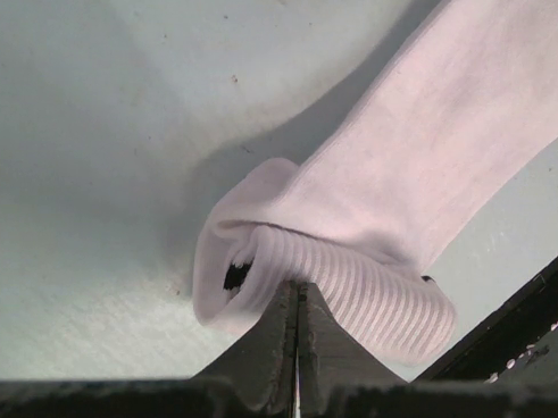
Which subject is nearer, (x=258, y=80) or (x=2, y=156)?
(x=2, y=156)

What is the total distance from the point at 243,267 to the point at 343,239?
0.118 ft

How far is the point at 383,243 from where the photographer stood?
0.17 meters

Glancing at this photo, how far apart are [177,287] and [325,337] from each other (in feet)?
0.25

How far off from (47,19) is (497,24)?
14.1 centimetres

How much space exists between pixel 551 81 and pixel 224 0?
0.13m

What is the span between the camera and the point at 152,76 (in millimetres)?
137

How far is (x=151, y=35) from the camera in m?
0.13

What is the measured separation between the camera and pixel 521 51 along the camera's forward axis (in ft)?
0.58

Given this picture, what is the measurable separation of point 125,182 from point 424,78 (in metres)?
0.10

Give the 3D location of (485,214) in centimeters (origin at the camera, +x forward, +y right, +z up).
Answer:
(20.8, 9.0, -0.2)

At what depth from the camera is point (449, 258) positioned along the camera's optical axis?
0.21 meters

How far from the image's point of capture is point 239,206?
0.15m

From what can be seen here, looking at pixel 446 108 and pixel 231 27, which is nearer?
pixel 231 27

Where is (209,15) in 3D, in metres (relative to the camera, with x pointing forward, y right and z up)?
(0.138, -0.019, 0.053)

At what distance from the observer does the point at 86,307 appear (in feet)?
0.49

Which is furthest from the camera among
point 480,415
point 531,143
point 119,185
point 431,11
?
point 531,143

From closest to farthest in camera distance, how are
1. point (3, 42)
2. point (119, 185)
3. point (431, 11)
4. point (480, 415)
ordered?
1. point (480, 415)
2. point (3, 42)
3. point (119, 185)
4. point (431, 11)

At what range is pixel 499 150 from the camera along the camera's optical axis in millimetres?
191

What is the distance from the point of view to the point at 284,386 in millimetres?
72

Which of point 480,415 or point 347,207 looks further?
point 347,207

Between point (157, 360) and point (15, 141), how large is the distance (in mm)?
83

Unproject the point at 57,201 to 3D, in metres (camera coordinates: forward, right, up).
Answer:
(0.138, -0.061, 0.002)
